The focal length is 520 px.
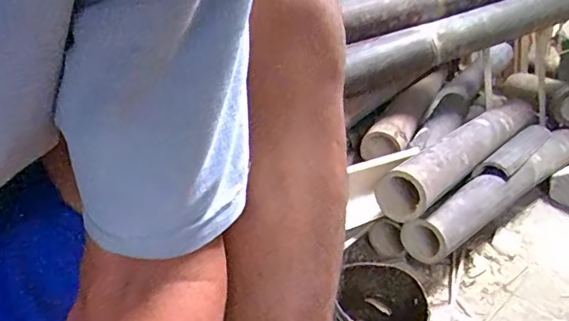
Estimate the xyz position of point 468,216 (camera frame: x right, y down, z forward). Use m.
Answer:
(0.255, 0.077, 0.715)

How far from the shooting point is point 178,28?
0.716ft

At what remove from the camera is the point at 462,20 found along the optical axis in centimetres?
86.4

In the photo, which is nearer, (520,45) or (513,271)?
(513,271)

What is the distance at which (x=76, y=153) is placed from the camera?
0.247m

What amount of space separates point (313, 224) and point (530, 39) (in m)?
1.222

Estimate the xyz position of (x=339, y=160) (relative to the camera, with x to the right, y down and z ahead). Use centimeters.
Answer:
(3.6, 0.0, 34.1)

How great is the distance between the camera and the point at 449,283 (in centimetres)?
71.5

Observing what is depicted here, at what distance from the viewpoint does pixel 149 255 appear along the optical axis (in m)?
0.269

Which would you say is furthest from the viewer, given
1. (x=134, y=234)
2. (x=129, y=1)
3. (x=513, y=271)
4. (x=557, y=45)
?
(x=557, y=45)

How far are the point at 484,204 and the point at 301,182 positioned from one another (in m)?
0.518

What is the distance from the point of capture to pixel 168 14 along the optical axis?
0.214 meters

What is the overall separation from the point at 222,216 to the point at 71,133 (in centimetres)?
9.1

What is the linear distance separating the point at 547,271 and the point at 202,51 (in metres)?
0.727

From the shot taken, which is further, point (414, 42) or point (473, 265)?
point (414, 42)

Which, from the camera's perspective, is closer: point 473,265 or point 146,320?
point 146,320

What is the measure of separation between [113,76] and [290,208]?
14.8 centimetres

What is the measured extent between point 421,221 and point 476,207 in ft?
0.369

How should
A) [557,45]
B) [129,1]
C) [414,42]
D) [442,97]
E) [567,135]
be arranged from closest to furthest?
[129,1] → [414,42] → [567,135] → [442,97] → [557,45]

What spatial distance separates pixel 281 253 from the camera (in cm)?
33.2

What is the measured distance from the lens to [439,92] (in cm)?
109.3

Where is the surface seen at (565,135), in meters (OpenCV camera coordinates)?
(0.519, -0.046, 0.952)

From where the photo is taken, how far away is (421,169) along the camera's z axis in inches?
24.90
